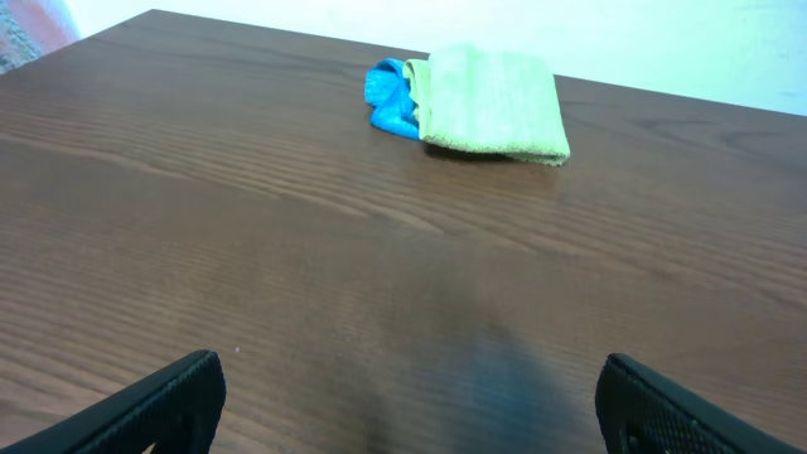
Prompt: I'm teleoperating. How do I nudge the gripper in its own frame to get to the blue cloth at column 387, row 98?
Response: left by 2.0 cm, up by 0.5 cm, forward by 36.8 cm

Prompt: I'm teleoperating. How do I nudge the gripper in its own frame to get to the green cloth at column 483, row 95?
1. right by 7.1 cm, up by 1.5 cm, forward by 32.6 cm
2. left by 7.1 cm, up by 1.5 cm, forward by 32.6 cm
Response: 1. right by 7.1 cm, up by 1.5 cm, forward by 32.6 cm

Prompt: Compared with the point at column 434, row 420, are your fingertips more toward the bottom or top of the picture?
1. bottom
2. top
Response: 2. top

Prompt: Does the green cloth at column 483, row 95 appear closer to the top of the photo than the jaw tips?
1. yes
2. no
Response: 1. yes

